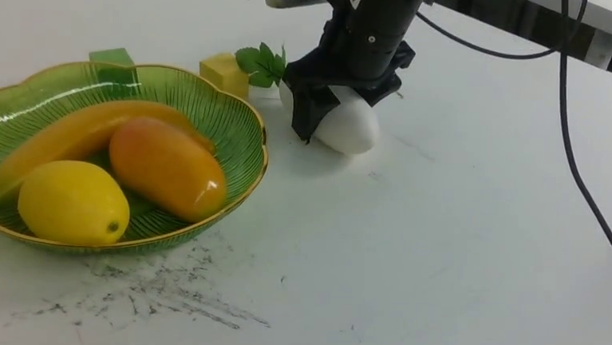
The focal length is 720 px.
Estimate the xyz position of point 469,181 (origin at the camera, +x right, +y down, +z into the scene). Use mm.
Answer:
(160, 9, 693)

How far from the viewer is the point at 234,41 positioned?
86.1cm

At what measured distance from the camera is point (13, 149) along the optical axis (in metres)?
0.64

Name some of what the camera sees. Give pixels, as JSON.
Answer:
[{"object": "thin black cable", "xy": [582, 186]}]

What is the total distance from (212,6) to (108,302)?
0.49 meters

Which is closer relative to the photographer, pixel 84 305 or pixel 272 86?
pixel 84 305

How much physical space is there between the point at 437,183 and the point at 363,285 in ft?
0.52

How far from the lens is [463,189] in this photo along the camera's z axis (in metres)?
0.68

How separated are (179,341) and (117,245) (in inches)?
3.34

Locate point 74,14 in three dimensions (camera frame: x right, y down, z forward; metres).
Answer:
(-0.260, -0.177, 0.867)

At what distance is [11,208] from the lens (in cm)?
58.1

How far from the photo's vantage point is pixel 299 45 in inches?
34.25

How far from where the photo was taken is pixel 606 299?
22.85 inches

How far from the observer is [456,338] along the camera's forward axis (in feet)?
1.77

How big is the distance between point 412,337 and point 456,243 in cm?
11.6

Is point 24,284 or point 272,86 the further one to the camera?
point 272,86

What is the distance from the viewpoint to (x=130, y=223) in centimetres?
60.3

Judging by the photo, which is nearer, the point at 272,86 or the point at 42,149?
the point at 42,149
